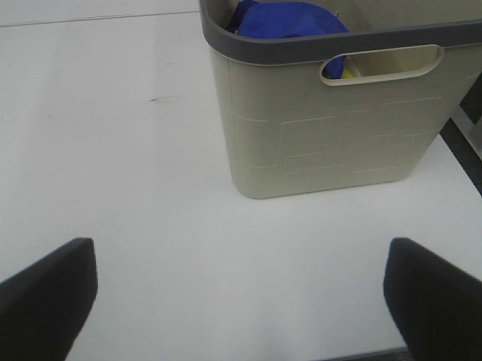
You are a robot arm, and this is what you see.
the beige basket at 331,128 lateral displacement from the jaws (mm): 88 to the right
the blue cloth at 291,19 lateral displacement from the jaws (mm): 74 to the right
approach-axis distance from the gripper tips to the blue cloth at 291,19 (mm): 429
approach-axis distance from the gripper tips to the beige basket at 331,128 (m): 0.23
